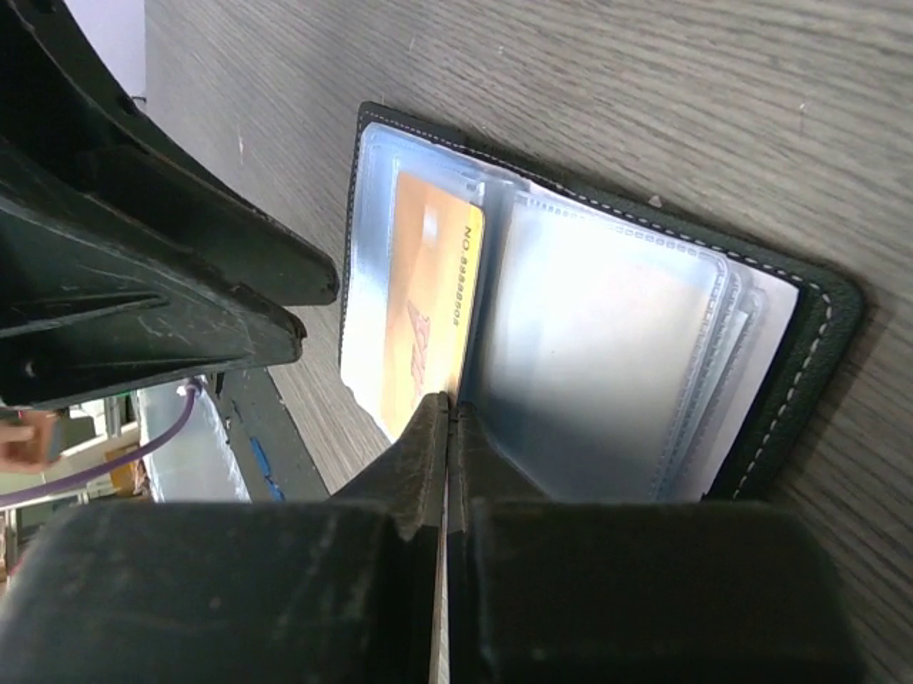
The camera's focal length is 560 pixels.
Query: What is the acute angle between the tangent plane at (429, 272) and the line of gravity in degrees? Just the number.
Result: 87
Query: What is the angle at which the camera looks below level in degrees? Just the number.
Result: 36
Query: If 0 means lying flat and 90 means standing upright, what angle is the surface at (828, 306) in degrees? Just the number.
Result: 44
